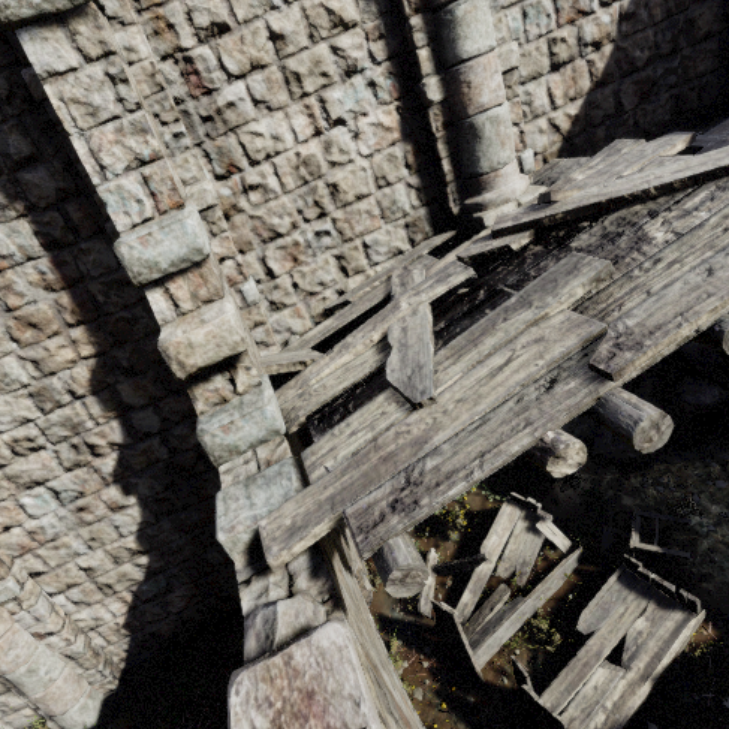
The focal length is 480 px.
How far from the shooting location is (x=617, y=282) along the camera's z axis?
13.7ft

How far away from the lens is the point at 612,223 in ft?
16.3

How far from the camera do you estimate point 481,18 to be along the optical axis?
5620 mm

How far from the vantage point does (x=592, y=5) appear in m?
6.54

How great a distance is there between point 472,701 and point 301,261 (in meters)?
6.14

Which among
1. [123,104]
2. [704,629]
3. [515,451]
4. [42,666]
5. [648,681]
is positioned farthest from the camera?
[42,666]

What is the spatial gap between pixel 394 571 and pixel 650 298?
9.10 feet

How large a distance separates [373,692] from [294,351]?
4.01 metres

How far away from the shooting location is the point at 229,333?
4655mm

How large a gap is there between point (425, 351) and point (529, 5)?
514cm

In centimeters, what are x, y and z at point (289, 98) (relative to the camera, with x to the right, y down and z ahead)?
(-95, -334, 589)

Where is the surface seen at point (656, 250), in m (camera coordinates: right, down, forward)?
(2.51, -0.99, 4.26)

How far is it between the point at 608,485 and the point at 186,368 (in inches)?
262

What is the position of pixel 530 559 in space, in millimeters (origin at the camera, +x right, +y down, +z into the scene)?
(2408, 2835, 7193)

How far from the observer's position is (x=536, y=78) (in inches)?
264

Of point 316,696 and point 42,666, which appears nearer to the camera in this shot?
point 316,696

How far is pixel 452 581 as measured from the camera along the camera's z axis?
24.6 ft

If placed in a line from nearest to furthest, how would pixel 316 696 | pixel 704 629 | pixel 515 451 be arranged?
pixel 316 696 < pixel 515 451 < pixel 704 629

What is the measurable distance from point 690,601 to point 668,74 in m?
7.22

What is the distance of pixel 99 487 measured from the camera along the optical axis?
23.1 ft

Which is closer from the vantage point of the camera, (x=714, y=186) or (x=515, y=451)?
(x=515, y=451)

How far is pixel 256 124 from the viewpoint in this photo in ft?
19.3

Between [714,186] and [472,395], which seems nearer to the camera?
[472,395]
